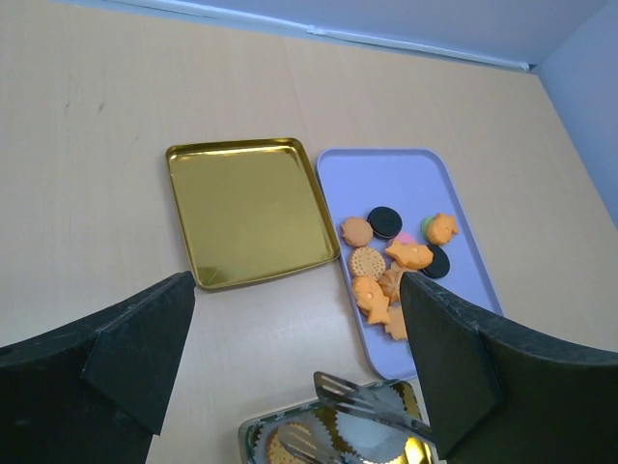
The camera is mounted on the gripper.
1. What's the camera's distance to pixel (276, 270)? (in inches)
16.9 in
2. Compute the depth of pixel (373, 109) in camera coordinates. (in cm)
58.7 cm
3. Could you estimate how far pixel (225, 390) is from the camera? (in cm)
36.4 cm
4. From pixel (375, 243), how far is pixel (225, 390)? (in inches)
9.9 in
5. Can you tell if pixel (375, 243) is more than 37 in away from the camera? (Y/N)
N
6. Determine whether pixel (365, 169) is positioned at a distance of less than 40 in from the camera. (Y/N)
Y
